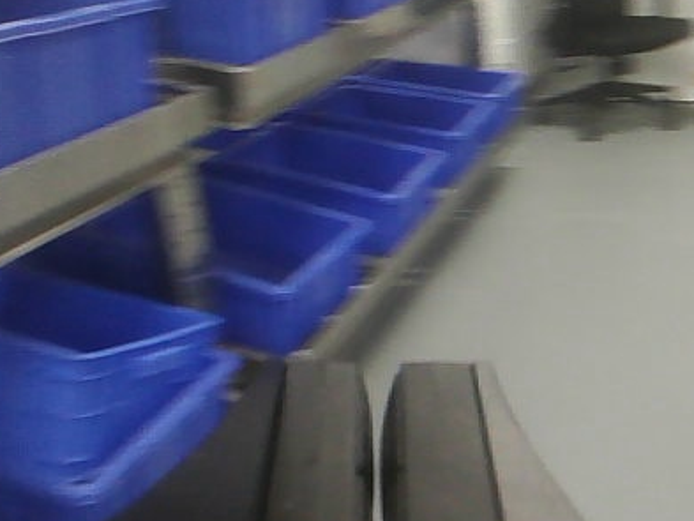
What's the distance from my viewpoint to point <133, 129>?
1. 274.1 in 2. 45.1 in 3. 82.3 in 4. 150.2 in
2.
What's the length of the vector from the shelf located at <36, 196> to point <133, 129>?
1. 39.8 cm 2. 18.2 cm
2.
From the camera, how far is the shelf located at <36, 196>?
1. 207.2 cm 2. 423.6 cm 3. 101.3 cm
3.
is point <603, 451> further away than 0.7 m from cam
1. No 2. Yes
2.
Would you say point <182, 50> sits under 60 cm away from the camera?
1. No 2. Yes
1.
